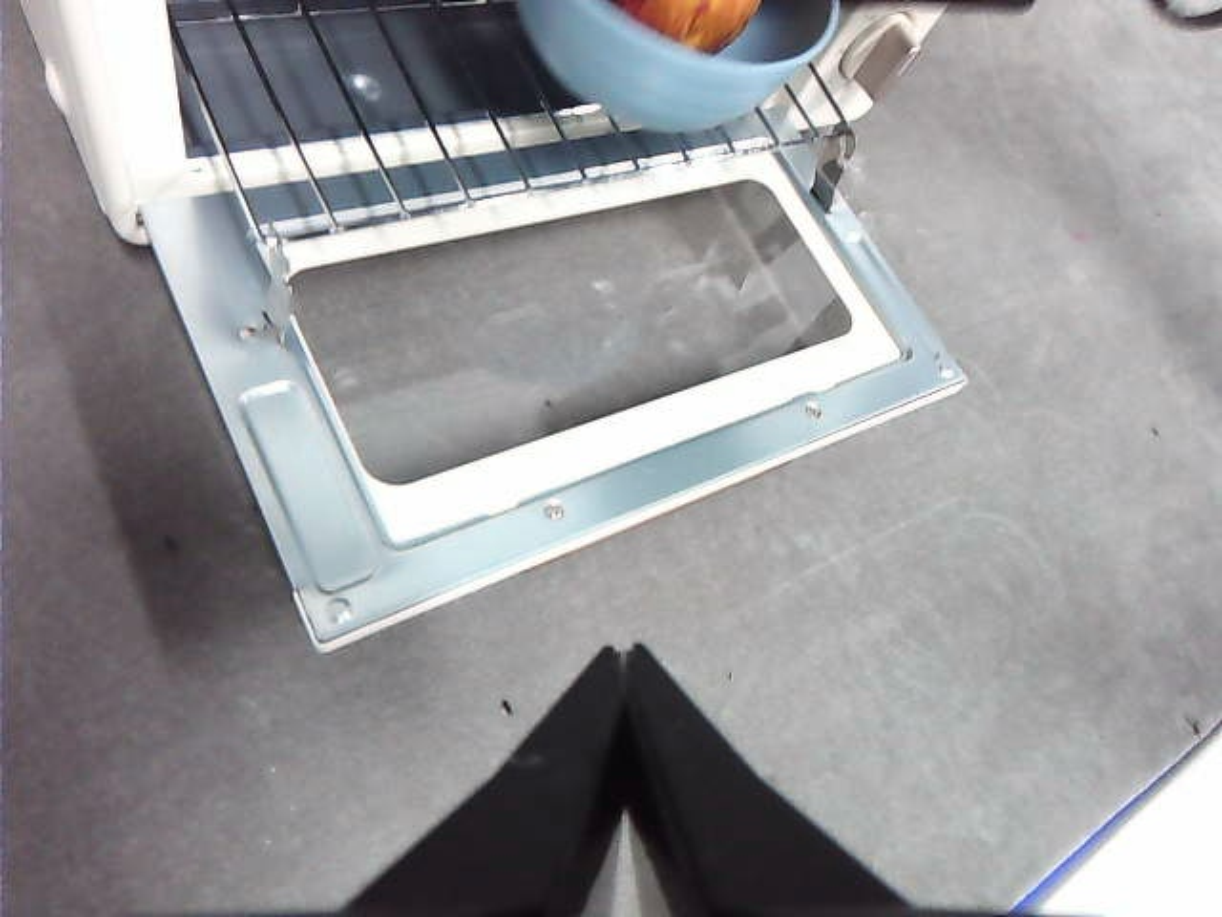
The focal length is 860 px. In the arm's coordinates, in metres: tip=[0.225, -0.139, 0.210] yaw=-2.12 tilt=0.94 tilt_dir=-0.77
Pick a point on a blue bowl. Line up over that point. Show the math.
Blue bowl: pixel (652, 81)
Spot straight below the gripper: (457, 855)
Gap right in the image ≈ 0.029 m
Gap up in the image ≈ 0.234 m
Image right, in the arm's axes = (cos(yaw), sin(yaw)) = (cos(-2.12), sin(-2.12)) = (-0.522, -0.853)
Image up, in the arm's axes = (-sin(yaw), cos(yaw)) = (0.853, -0.522)
Move = gap right × image right + gap up × image up = 0.029 × (-0.522, -0.853) + 0.234 × (0.853, -0.522) = (0.184, -0.147) m
New position = tip + move = (0.225, -0.139) + (0.184, -0.147) = (0.409, -0.286) m
Distance to move = √(0.184² + (-0.147)²) = 0.236 m
Lined up to begin with (within 0.02 m)? 0.236 ≥ 0.02, so no
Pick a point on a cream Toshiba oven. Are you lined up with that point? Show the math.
Cream Toshiba oven: pixel (499, 319)
Spot straight below the gripper: (457, 855)
Gap right in the image ≈ -0.004 m
Gap up in the image ≈ 0.210 m
Image right, in the arm's axes = (cos(yaw), sin(yaw)) = (cos(-2.12), sin(-2.12)) = (-0.522, -0.853)
Image up, in the arm's axes = (-sin(yaw), cos(yaw)) = (0.853, -0.522)
Move = gap right × image right + gap up × image up = -0.004 × (-0.522, -0.853) + 0.210 × (0.853, -0.522) = (0.181, -0.106) m
New position = tip + move = (0.225, -0.139) + (0.181, -0.106) = (0.406, -0.245) m
Distance to move = √(0.181² + (-0.106)²) = 0.210 m
Lined up (within 0.02 m)? 0.210 ≥ 0.02, so no
